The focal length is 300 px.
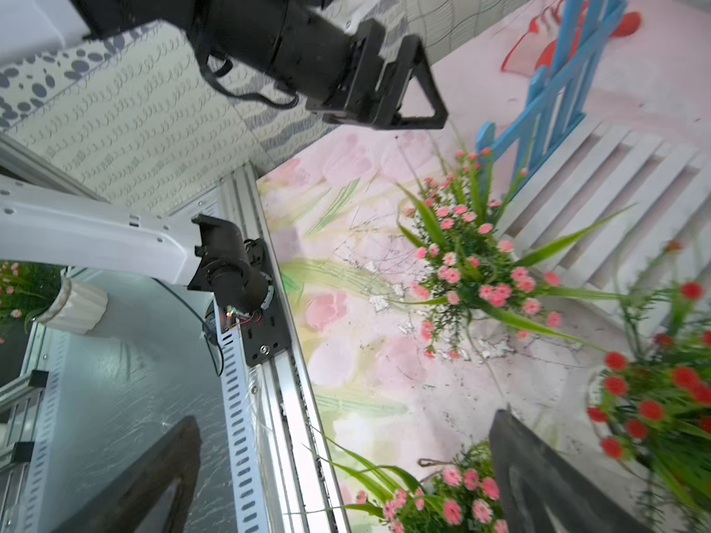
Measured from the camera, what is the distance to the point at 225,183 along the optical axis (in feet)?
2.060

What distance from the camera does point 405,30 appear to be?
56.0 centimetres

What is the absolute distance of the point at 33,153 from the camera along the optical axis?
46.5 centimetres

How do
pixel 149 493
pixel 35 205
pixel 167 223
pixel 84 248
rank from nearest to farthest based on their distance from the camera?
pixel 149 493, pixel 35 205, pixel 84 248, pixel 167 223

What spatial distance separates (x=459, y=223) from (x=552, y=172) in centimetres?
22.2

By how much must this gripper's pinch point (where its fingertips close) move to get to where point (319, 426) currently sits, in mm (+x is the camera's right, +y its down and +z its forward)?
(-41, 134, 273)

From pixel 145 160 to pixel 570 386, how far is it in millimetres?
724

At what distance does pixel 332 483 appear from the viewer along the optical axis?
0.339 m

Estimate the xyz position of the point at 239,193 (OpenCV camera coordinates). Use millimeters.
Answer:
(-241, -141, 602)

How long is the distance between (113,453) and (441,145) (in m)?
0.680

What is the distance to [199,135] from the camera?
0.552m

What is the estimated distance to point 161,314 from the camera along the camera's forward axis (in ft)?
1.744

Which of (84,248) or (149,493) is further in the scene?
(84,248)

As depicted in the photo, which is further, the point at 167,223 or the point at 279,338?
the point at 279,338

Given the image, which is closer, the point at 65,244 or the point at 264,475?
the point at 65,244

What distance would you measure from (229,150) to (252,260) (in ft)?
0.828

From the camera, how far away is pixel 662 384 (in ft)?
0.568

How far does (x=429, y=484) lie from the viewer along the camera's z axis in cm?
20.2

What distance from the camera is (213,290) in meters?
0.362

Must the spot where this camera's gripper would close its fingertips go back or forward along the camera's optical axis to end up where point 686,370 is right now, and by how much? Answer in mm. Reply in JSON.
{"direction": "forward", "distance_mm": 67}

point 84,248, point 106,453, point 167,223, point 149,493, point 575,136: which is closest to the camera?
point 149,493

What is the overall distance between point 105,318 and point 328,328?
1.604 ft

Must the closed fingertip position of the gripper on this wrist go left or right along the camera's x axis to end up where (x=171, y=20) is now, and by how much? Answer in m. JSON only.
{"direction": "left", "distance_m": 0.110}

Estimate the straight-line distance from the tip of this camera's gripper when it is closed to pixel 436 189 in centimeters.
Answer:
23.3

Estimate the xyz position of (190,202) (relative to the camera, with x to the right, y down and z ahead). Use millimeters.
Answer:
(-369, -132, 644)

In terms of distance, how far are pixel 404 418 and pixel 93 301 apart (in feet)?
2.056

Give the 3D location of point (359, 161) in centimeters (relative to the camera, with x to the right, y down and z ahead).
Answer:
(0.6, -17.5, 53.0)
